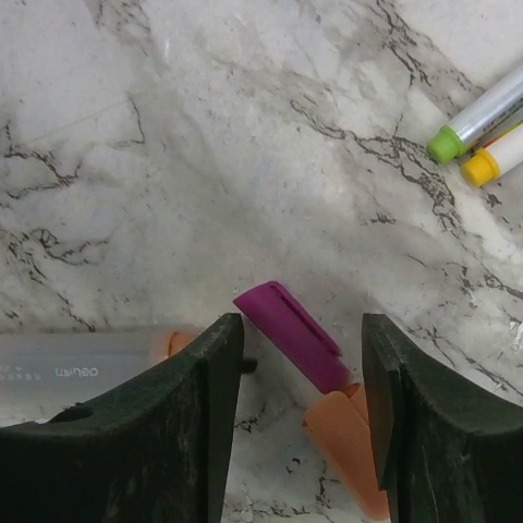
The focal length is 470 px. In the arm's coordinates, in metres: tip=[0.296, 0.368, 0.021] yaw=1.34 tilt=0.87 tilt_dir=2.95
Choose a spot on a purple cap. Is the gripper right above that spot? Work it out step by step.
Purple cap: pixel (268, 304)
Spot straight below the gripper: (303, 322)
Offset right in the picture ≈ -0.011 m
Offset up in the picture ≈ 0.006 m
Picture right, in the arm's axes = (cos(yaw), sin(yaw)) = (cos(1.34), sin(1.34)) = (0.229, 0.973)
Picture up, in the arm's axes = (-sin(yaw), cos(yaw)) = (-0.973, 0.229)
Move = offset right × picture right + offset up × picture up = -0.011 × (0.229, 0.973) + 0.006 × (-0.973, 0.229) = (-0.008, -0.009) m
Goal = tip + move = (0.296, 0.368) + (-0.008, -0.009) = (0.288, 0.359) m
Length of the move = √((-0.008)² + (-0.009)²) = 0.012 m
Lined up (within 0.02 m)? 0.012 < 0.02, so yes
